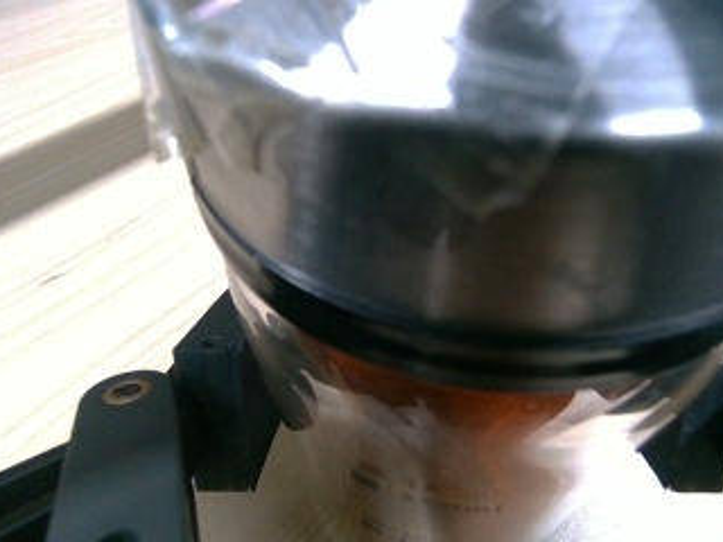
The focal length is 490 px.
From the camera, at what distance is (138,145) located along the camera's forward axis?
0.703ft

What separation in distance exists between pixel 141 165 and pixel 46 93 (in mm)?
80

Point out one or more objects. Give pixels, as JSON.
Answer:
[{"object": "metal lid", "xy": [509, 226]}]

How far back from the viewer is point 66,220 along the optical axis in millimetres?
186

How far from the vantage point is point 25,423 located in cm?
13.4

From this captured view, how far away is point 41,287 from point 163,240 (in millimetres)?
39

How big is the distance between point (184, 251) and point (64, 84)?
5.43 inches

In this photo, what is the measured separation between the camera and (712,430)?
0.238 feet

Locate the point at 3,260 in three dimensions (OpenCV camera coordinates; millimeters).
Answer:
(-120, -3, 174)

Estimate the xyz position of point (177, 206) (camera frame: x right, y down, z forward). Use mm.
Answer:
(-68, -24, 188)

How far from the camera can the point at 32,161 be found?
0.208 meters

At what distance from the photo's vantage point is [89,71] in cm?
25.5

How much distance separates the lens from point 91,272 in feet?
0.550

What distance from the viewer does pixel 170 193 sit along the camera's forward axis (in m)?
0.194
